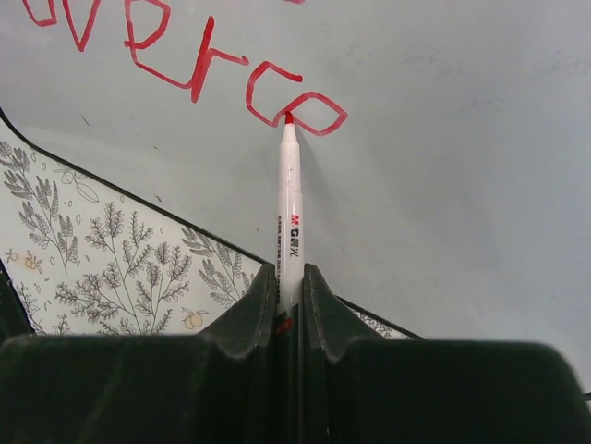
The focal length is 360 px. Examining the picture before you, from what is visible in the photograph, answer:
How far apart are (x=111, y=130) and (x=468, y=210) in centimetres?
19.0

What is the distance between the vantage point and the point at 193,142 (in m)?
0.182

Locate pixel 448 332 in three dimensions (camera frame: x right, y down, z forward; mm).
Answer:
(94, 66, 222)

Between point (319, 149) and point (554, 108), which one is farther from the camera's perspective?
point (319, 149)

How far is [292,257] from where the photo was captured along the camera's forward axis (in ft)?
0.404

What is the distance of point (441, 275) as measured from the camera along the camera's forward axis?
179 millimetres

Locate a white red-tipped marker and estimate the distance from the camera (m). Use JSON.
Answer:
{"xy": [291, 203], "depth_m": 0.129}

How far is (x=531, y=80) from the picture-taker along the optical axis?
98 millimetres

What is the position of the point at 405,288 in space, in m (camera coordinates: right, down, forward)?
(0.061, 0.034, 0.201)

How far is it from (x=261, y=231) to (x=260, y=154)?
0.065m

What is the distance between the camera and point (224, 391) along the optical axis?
41 millimetres

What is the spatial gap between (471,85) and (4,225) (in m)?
0.317

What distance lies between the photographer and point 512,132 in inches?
4.34

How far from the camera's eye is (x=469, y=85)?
0.344ft

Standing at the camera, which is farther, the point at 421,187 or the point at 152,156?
the point at 152,156

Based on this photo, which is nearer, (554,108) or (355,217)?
(554,108)

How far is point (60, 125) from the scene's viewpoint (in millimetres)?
223

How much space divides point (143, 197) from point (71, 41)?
0.366 feet

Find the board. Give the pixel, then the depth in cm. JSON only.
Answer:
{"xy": [444, 167], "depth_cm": 13.0}

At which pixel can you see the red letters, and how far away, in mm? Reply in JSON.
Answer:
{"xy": [199, 69], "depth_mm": 144}
